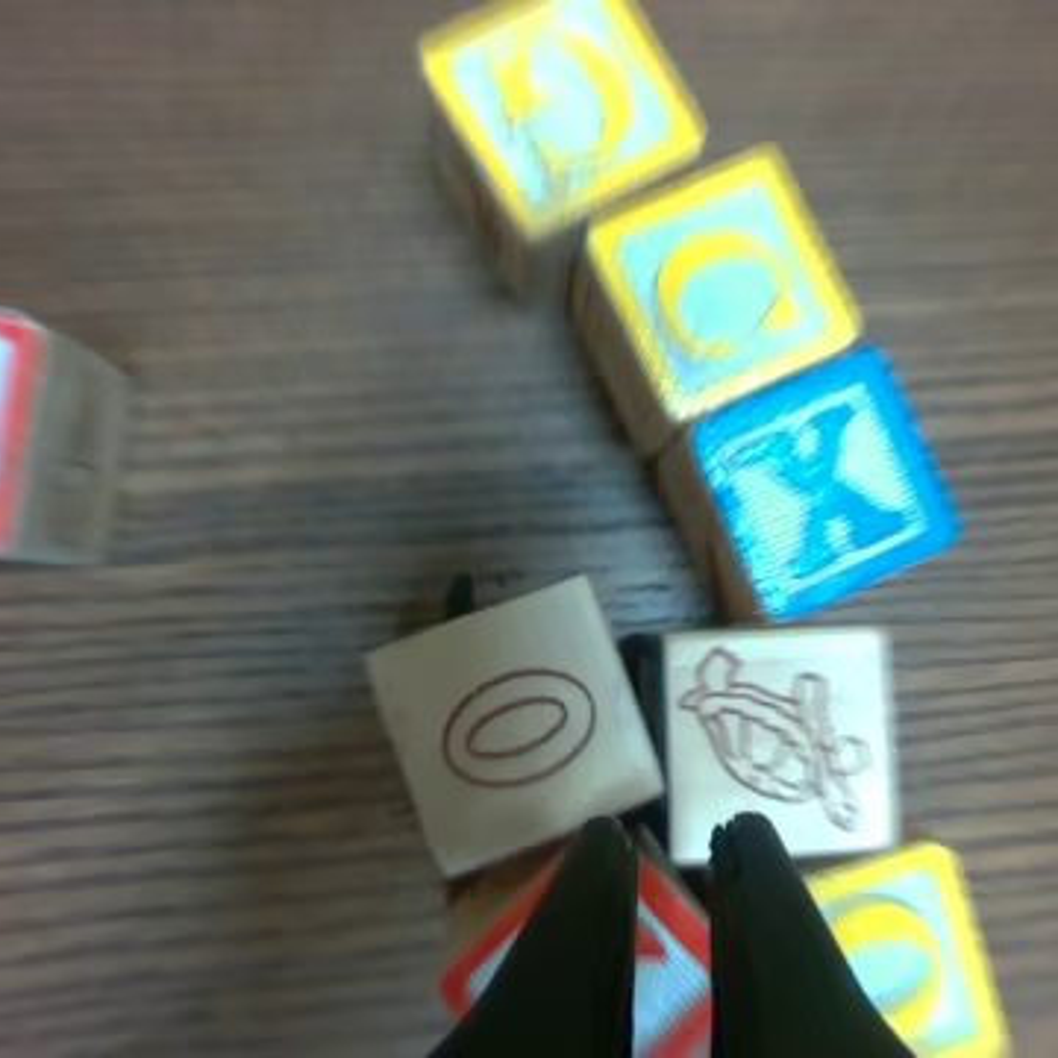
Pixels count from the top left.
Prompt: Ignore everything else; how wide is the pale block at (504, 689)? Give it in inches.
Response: Around 1.2 in

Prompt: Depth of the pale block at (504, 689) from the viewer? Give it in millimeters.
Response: Around 120 mm

